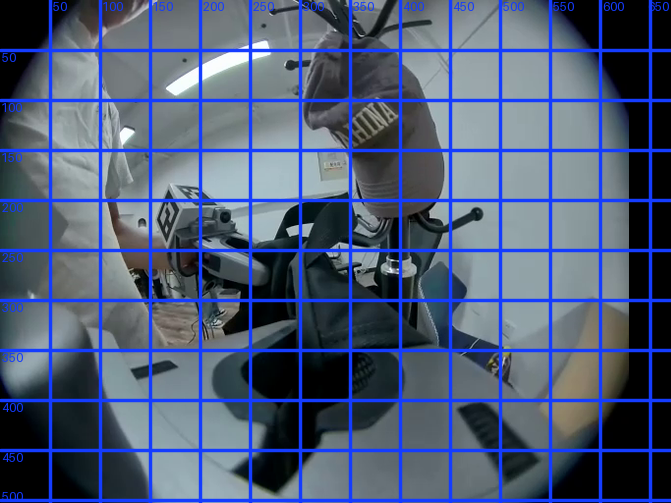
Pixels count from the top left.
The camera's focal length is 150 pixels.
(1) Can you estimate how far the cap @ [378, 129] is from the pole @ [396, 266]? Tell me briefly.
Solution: My estimate is 180mm.
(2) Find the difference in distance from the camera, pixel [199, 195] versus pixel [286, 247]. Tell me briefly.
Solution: 25mm behind.
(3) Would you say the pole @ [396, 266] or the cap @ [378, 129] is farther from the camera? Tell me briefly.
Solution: It's the pole.
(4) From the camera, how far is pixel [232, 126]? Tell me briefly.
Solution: Roughly 2167mm.
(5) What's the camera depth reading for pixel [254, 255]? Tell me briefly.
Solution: Around 168mm.
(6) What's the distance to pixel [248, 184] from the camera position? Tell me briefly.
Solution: Around 2457mm.
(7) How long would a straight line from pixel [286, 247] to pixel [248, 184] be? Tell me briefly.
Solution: Around 2865mm, point to point.
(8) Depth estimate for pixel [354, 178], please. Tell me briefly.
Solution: 2401mm.
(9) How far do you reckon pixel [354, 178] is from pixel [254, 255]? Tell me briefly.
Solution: Approximately 2669mm.
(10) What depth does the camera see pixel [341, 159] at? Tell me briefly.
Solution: 2329mm.
